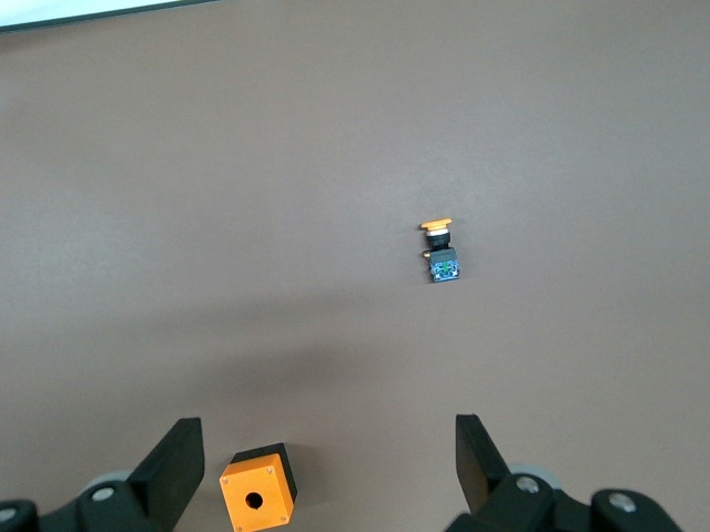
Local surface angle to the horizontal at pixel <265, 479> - 2°
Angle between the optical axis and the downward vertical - 4°
